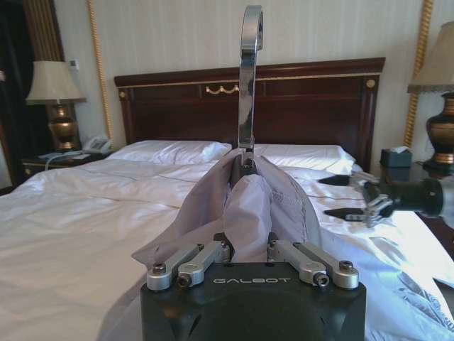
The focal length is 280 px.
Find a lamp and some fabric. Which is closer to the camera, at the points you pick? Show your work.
Lamp: pixel (54, 88), depth ≈ 219.1 cm
Fabric: pixel (157, 152), depth ≈ 193.1 cm
Depths: 193.1 < 219.1
Closer to the camera: fabric
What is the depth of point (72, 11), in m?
2.30
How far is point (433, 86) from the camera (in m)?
1.35
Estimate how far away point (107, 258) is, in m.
0.79
